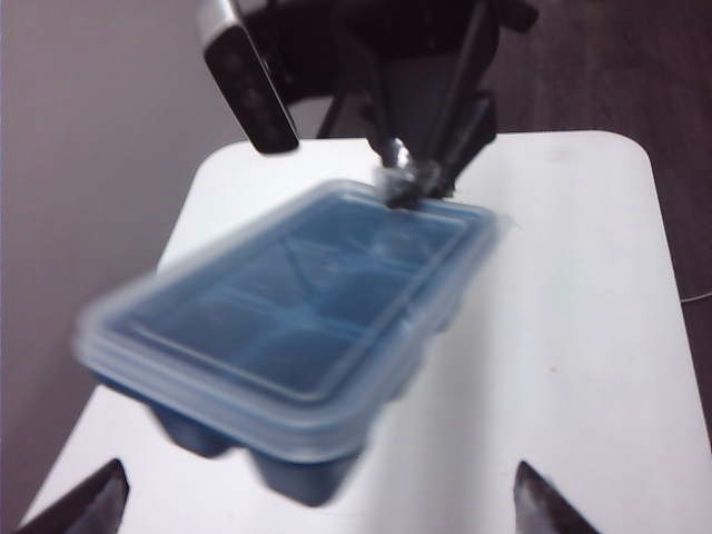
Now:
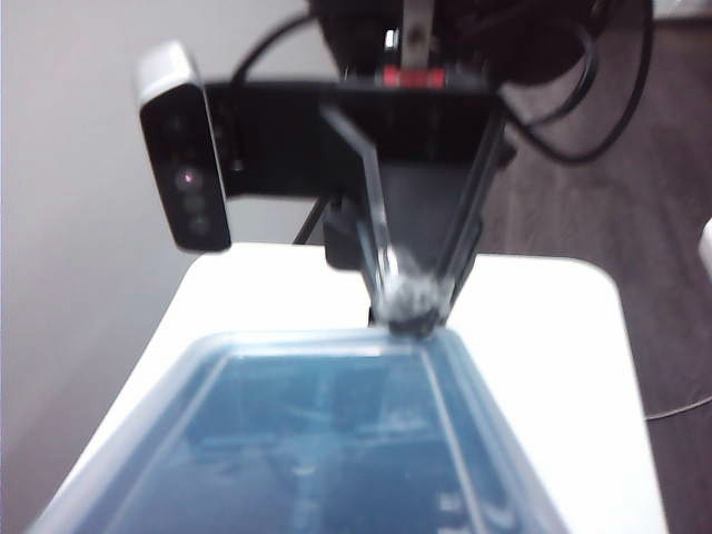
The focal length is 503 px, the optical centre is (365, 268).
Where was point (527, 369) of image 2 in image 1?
[552, 245]
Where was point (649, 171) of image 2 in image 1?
[688, 45]
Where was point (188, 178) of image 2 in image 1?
moved
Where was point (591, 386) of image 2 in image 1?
[619, 257]
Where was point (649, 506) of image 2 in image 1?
[679, 369]
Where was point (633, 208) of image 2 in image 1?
[671, 86]
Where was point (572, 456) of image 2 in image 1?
[598, 326]
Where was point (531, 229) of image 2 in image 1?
[559, 118]
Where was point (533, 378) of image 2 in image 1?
[557, 253]
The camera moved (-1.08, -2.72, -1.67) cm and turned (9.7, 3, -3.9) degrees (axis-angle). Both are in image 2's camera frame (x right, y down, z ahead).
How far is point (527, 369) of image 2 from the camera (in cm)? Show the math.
Same point in image 1: (552, 245)
Lens distortion: small
Without the rotation = (552, 245) rotated by (-9.7, -3, 3.9) degrees = (522, 342)
Parallax in y = 342 - 369 = -27 px
Pixels from centre = 342 - 268 = 74 px
Depth = (focal length * move down - pixels from centre * move ahead) / parallax = (503 * (-2.72) - 74 * (-1.67)) / (-27) = (-1368.16 - (-123.58)) / (-27) = -1244.58 / (-27) = 46.1 cm
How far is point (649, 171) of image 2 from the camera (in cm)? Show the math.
Same point in image 1: (688, 45)
Lens distortion: small
Without the rotation = (688, 45) rotated by (-9.7, -3, 3.9) degrees = (647, 165)
Parallax in y = 165 - 171 = -6 px, too small to triangulate
Depth: about 228.6 cm
